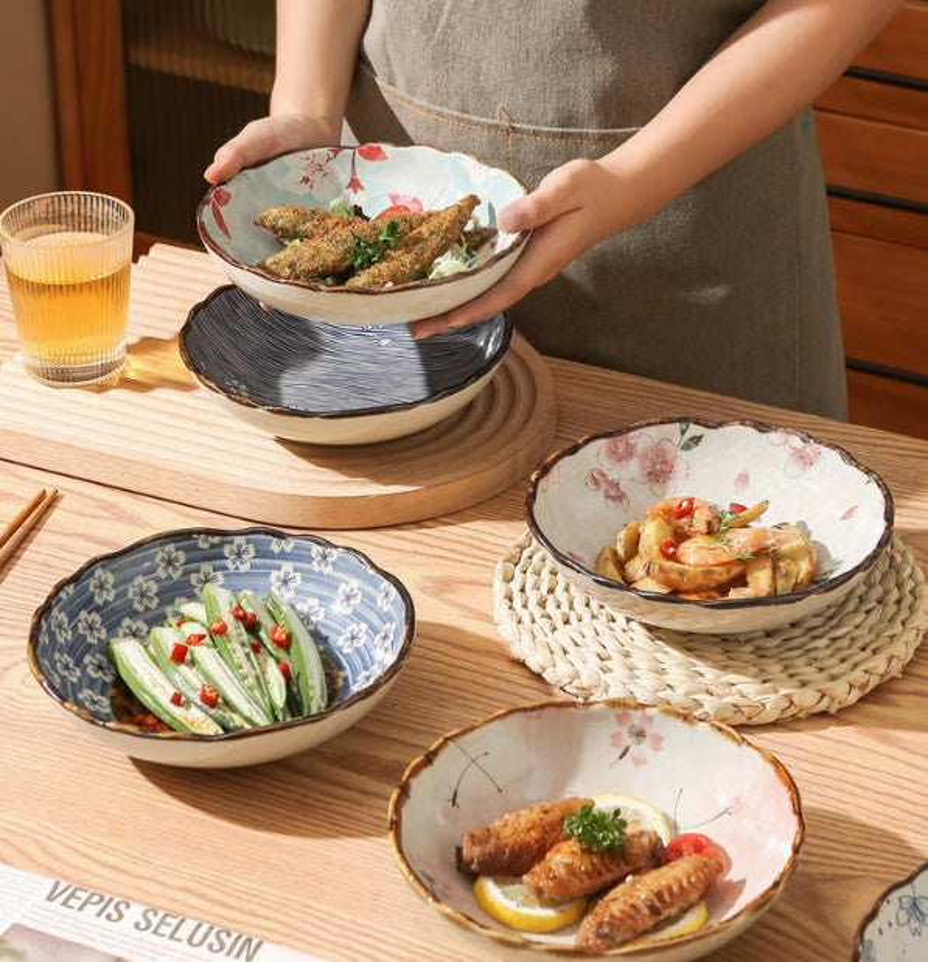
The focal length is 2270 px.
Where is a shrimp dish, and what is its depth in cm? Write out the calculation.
Location: (708, 552)
Edges: (600, 549), (815, 557)
Apparent size = sqrt((815 - 600)^2 + (557 - 549)^2) = 215 px
Actual size: about 12.0 cm
Depth = focal length * actual size / apparent size = 2270 * 12.0 / 215 = 126.7 cm
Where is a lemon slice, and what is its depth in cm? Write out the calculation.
Location: (524, 905)
Edges: (474, 891), (577, 920)
Apparent size = sqrt((577 - 474)^2 + (920 - 891)^2) = 107 px
Actual size: about 5.1 cm
Depth = focal length * actual size / apparent size = 2270 * 5.1 / 107 = 108.2 cm
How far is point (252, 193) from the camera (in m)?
1.48
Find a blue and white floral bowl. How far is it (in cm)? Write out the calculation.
Location: (177, 578)
Edges: (28, 644), (414, 622)
Apparent size = sqrt((414 - 28)^2 + (644 - 622)^2) = 387 px
Actual size: about 21.1 cm
Depth = focal length * actual size / apparent size = 2270 * 21.1 / 387 = 123.8 cm
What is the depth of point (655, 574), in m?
1.25
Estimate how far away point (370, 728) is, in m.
1.21
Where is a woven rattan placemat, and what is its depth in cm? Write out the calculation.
Location: (706, 659)
Edges: (501, 634), (914, 650)
Apparent size = sqrt((914 - 501)^2 + (650 - 634)^2) = 413 px
Actual size: about 22.8 cm
Depth = focal length * actual size / apparent size = 2270 * 22.8 / 413 = 125.3 cm
